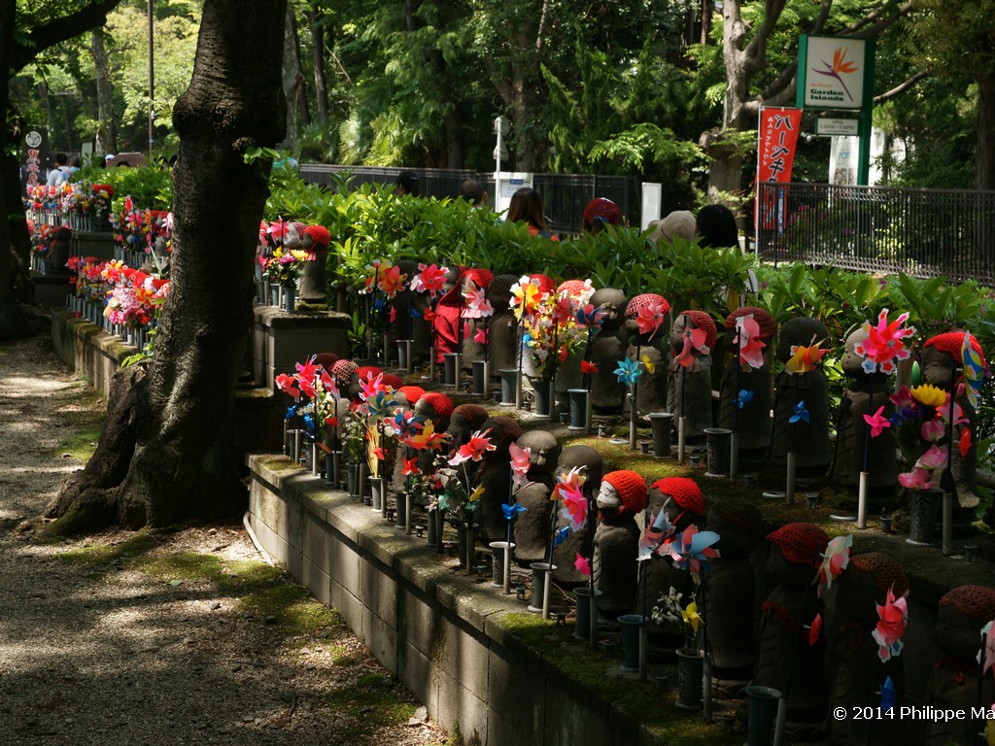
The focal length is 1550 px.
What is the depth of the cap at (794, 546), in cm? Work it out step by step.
Endpoints: (767, 538), (829, 538)
Real size ≈ 15.2 cm
Size in the image = 829 − 767 = 62 px
Depth = focal length × real size / size in the image = 1550 × 15.2 / 62 = 380.0 cm
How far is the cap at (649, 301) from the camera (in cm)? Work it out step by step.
Endpoints: (624, 311), (669, 305)
Real size ≈ 16.2 cm
Size in the image = √((669 − 624)² + (311 − 305)²) = 45 px
Depth = focal length × real size / size in the image = 1550 × 16.2 / 45 = 558.0 cm
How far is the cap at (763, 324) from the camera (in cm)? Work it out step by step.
Endpoints: (727, 316), (777, 333)
Real size ≈ 15.4 cm
Size in the image = √((777 − 727)² + (333 − 316)²) = 53 px
Depth = focal length × real size / size in the image = 1550 × 15.4 / 53 = 450.4 cm
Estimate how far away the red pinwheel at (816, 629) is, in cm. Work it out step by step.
Endpoints: (819, 612), (810, 645)
Real size ≈ 7.3 cm
Size in the image = √((819 − 810)² + (645 − 612)²) = 34 px
Depth = focal length × real size / size in the image = 1550 × 7.3 / 34 = 332.8 cm
